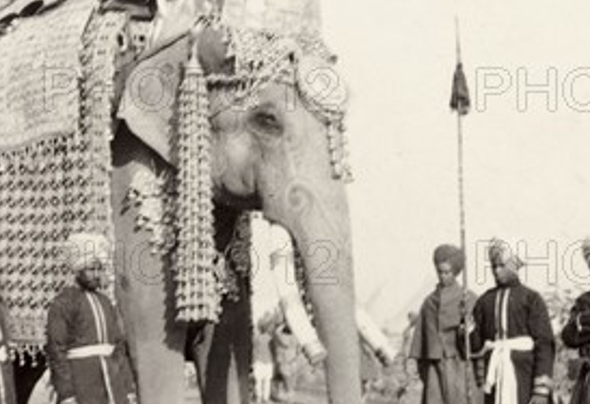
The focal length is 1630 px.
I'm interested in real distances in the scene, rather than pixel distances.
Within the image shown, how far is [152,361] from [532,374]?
7.41ft

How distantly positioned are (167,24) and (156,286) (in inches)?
63.0

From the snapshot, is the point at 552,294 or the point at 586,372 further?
the point at 552,294

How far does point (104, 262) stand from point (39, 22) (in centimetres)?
212

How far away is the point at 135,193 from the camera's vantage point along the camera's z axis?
32.2 ft

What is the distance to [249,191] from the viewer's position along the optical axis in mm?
9584

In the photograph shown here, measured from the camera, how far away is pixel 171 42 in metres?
9.88

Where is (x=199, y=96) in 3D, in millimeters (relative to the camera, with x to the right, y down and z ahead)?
(-559, -623, 9578)

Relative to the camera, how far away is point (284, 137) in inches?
372

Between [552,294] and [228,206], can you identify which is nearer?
[228,206]

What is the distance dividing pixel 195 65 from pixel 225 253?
1217 millimetres

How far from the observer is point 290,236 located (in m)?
9.44

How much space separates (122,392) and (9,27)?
3.28m

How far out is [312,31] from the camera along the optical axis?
9.88 meters

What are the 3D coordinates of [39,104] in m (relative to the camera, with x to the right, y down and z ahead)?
(-1.58, -0.60, 10.07)

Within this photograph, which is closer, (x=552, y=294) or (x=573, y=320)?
(x=573, y=320)

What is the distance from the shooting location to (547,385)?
956cm

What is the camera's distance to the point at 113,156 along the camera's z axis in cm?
1000

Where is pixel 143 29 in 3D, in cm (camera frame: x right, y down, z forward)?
(-94, -107, 1007)

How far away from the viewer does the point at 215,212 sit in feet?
33.0

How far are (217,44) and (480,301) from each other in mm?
2250
